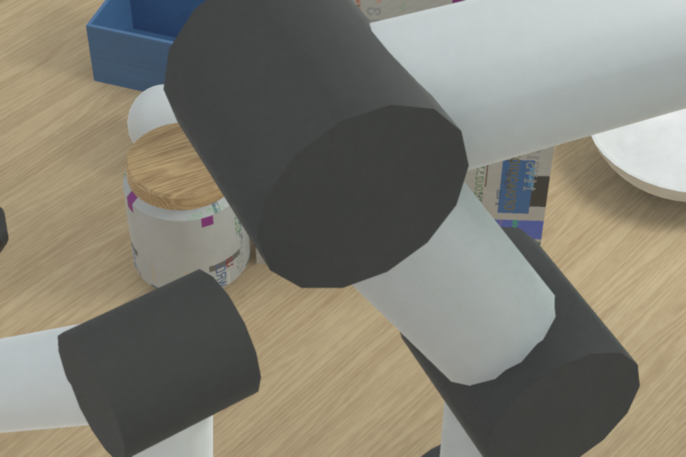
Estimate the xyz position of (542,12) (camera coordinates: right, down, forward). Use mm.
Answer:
(85, -92, 618)

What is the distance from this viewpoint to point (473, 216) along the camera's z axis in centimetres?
66.1

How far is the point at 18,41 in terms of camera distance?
1.288 meters

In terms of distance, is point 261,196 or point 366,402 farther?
point 366,402

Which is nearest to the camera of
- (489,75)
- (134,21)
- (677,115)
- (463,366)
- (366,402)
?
(489,75)

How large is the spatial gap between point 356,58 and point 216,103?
6.0cm

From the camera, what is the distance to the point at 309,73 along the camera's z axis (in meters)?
0.561

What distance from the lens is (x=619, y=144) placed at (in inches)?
46.30

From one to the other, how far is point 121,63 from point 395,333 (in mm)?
359

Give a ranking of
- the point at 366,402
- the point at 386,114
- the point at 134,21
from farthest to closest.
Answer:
the point at 134,21 → the point at 366,402 → the point at 386,114

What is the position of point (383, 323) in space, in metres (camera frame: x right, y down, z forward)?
(0.029, 0.069, 1.050)

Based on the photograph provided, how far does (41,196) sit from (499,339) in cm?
54.3

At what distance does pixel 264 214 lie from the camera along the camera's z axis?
1.820 ft

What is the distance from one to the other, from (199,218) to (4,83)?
1.066 ft

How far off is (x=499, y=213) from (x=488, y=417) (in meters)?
0.329

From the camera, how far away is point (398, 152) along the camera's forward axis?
56.6 centimetres

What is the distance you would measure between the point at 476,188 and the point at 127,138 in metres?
0.322

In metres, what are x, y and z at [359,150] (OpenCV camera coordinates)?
(0.006, -0.030, 0.555)

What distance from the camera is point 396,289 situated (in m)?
0.657

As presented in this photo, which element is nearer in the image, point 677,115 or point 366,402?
point 366,402

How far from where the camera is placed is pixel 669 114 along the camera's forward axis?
1.202 metres

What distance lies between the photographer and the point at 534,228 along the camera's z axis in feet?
3.456
